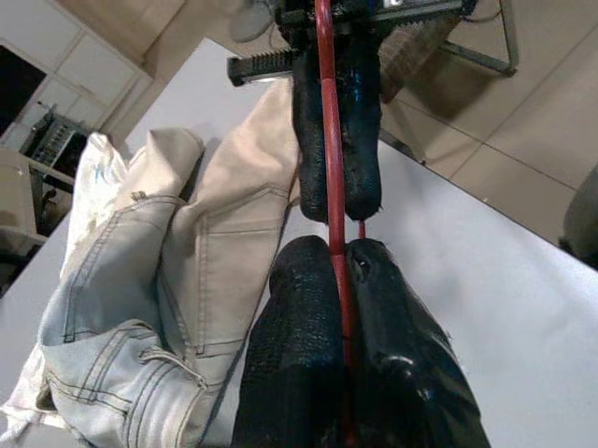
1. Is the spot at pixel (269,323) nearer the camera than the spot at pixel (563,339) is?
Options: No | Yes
Yes
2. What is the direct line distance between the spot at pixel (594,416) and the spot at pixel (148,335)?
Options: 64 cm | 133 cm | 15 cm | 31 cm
31 cm
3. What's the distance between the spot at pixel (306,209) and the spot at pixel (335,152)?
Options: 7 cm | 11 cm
7 cm
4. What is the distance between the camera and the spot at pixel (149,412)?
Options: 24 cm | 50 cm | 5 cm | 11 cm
24 cm
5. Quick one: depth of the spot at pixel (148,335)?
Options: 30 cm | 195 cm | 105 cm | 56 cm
30 cm
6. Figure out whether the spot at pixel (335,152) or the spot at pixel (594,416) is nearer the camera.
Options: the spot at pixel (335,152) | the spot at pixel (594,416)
the spot at pixel (335,152)
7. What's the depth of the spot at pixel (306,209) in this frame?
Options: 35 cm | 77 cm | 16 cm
16 cm
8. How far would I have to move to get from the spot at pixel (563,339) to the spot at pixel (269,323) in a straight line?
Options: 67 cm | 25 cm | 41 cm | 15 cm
25 cm
